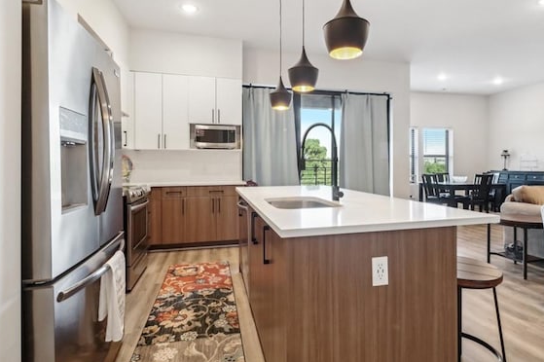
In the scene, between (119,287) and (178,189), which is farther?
(178,189)

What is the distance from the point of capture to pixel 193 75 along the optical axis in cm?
443

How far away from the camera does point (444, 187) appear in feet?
19.5

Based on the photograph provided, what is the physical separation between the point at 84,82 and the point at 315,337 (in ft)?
4.91

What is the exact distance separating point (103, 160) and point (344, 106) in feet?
15.2

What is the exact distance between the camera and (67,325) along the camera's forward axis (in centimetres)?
125

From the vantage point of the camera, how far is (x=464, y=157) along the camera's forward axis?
8.06 metres

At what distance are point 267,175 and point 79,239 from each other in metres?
3.88

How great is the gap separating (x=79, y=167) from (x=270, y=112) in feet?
13.0

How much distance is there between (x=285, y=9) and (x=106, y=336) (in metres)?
3.66

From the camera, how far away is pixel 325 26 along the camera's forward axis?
5.63 feet

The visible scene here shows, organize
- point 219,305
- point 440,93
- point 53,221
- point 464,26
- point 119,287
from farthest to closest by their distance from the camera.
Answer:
point 440,93, point 464,26, point 219,305, point 119,287, point 53,221

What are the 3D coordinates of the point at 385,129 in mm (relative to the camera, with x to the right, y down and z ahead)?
(2156, -965, 5672)

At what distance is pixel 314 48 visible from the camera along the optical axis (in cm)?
489

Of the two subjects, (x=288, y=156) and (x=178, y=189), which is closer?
(x=178, y=189)

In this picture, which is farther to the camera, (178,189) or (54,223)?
(178,189)

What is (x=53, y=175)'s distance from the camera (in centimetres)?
117

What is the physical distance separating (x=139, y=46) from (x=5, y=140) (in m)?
3.83

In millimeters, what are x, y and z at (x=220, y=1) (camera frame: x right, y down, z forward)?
(-582, -2057, 3513)

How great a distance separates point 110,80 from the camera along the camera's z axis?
176 centimetres

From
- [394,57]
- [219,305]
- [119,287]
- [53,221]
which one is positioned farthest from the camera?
[394,57]

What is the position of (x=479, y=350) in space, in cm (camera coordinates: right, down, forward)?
(129, 106, 187)

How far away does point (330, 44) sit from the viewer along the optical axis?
5.61ft
